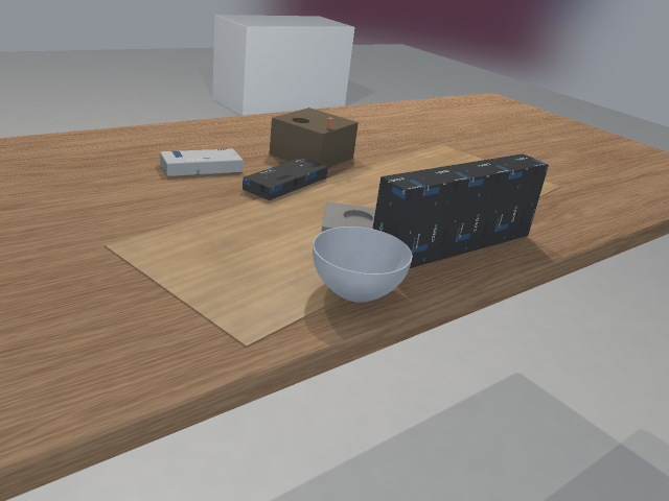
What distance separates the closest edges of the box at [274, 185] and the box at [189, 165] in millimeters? 44 millimetres
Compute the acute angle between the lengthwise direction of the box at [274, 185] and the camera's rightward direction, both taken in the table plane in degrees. 54°
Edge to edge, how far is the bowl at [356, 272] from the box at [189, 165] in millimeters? 279 millimetres
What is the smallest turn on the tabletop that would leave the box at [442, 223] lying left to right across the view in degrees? 36°
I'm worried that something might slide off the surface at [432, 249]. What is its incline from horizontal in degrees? 90°
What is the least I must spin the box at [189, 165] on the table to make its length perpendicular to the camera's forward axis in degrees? 25°
